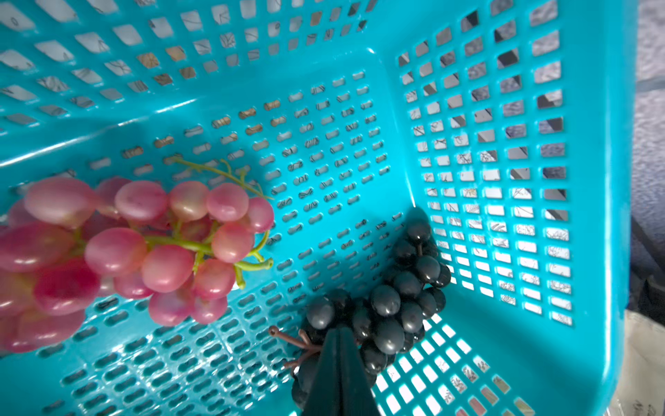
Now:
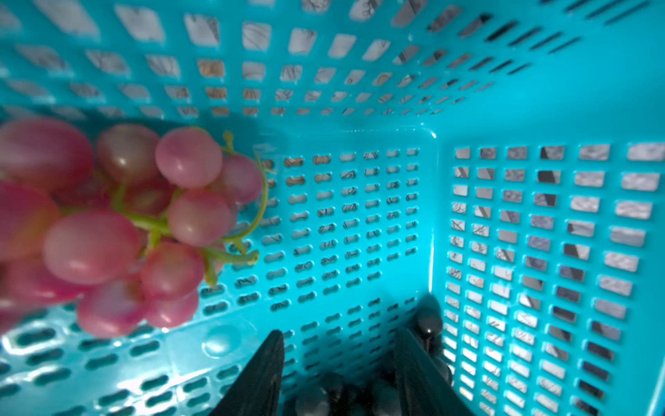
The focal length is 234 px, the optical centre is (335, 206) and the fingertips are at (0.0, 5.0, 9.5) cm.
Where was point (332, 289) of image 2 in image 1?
[317, 218]
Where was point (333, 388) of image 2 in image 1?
[338, 299]
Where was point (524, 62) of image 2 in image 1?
out of view
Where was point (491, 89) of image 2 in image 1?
out of view
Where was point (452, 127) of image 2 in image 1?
[386, 37]
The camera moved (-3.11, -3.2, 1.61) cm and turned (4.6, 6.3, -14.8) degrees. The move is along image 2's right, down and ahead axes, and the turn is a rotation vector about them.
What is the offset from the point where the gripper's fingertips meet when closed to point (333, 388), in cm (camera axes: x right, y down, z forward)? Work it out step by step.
Same point in image 1: (338, 299)
Lens distortion: small
With the camera's turn undone = (338, 299) rotated by (-4.6, -6.3, 14.8) degrees = (285, 317)
Disparity in y = 317 - 388 = -71 px
Pixels from centre = 317 - 206 = 111 px
Depth = (focal length * move down - pixels from centre * move ahead) / disparity = (234 * (-3.2) - 111 * 1.61) / (-71) = (-748.8 - 178.71) / (-71) = -927.51 / (-71) = 13.1 cm
Right of the camera: about -0.1 cm
Down from the camera: about 9.5 cm
From the fingertips = (right, down, depth) - fingertips = (-0.1, 9.5, 13.1) - (0.0, 5.0, 9.5) = (-0.1, 4.5, 3.6) cm
Between the fingers? no
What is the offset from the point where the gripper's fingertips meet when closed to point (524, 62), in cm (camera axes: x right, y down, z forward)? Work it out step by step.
Same point in image 1: out of view, so can't triangulate
Depth: about 8.6 cm
Right of the camera: about 6.9 cm
Down from the camera: about -4.9 cm
From the fingertips = (right, down, depth) - fingertips = (6.9, -4.9, 8.6) - (0.0, 5.0, 9.5) = (6.9, -9.9, -0.9) cm
Between the fingers? no
